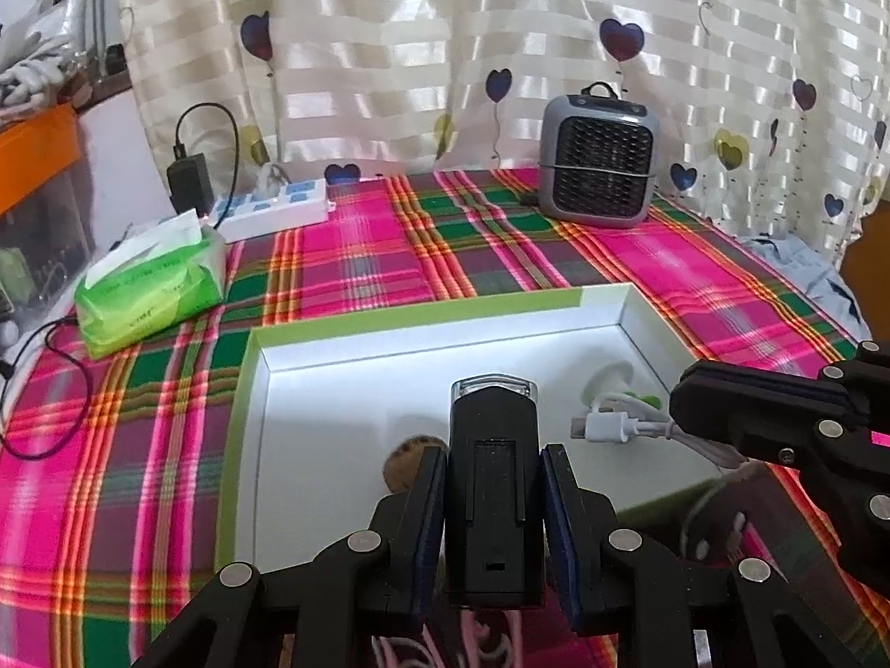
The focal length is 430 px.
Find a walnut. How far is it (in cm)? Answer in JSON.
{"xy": [402, 465], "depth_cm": 17.6}
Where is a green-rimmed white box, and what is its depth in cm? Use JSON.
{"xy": [421, 321], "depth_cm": 24.9}
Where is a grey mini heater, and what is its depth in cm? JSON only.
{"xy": [595, 160], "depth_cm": 37.5}
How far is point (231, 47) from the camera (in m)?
0.315
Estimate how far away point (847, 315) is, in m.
0.451
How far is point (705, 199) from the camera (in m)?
0.632
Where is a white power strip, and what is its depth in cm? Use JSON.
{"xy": [268, 215], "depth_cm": 37.9}
